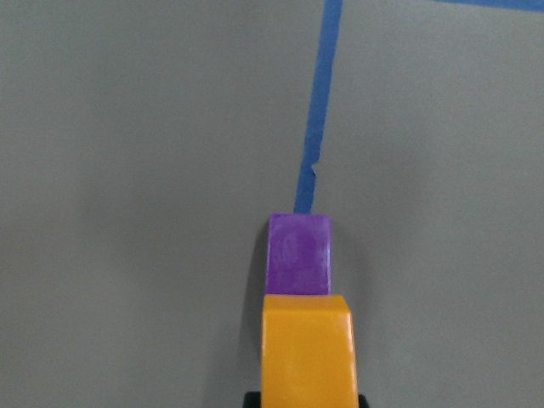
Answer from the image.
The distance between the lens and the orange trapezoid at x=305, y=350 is 132 mm.
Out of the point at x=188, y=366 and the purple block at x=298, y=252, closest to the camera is the purple block at x=298, y=252.
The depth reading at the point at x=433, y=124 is 212 mm.
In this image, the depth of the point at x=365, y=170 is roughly 214 mm.
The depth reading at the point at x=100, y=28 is 224 mm.
